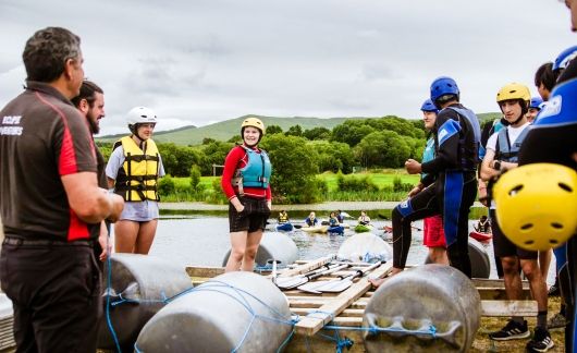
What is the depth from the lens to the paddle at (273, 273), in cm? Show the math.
Edge pixels: (276, 259), (273, 283)
Real size across the view ≈ 28.1 cm
Size in the image = √((276 − 273)² + (283 − 259)²) = 24 px
Focal length ≈ 620 px
Depth = focal length × real size / size in the image = 620 × 28.1 / 24 = 725.9 cm
